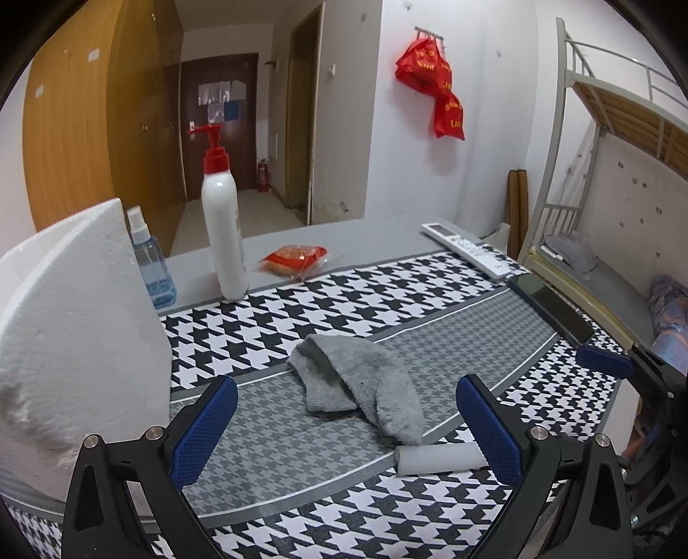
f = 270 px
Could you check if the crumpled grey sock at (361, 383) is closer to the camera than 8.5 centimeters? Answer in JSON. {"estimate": false}
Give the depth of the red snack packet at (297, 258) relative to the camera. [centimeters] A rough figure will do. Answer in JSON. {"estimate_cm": 34}
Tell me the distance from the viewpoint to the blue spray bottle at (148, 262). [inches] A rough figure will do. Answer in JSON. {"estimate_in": 10}
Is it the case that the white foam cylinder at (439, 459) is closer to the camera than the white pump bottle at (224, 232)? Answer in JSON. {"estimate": true}
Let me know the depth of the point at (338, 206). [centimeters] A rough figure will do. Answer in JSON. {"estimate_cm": 165}
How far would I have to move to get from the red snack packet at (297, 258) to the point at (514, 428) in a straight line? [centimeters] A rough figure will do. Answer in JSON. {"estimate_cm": 31}
